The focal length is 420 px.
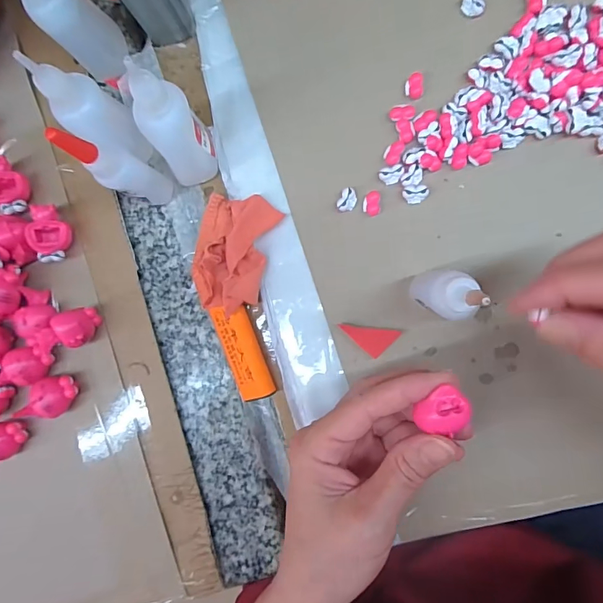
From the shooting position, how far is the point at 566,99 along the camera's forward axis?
9.12 inches

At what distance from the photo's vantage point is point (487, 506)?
0.860 feet

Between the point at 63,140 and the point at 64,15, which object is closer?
the point at 63,140

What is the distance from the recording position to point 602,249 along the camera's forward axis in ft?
0.534

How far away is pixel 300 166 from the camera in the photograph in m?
0.265

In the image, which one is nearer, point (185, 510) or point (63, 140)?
point (63, 140)

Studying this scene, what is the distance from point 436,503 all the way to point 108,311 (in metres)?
0.246

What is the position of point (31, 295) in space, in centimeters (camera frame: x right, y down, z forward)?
(-17.6, -0.4, 27.5)

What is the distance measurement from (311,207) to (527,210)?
0.128m

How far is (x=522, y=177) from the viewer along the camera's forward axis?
0.246 m

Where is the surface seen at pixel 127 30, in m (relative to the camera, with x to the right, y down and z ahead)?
(-0.120, -0.188, 0.292)

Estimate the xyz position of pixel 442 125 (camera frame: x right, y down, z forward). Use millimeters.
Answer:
(83, -103, 247)

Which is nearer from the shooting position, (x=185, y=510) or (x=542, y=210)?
(x=542, y=210)

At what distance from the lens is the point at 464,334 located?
0.824 ft

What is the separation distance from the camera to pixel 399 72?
258mm

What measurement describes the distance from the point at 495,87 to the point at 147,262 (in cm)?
24.1

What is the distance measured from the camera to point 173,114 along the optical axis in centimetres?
22.0

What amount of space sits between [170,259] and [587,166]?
10.26 inches

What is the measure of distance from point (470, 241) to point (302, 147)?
0.119m

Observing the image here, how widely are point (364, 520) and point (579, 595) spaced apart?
19.2 centimetres

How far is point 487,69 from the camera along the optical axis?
24.7 centimetres
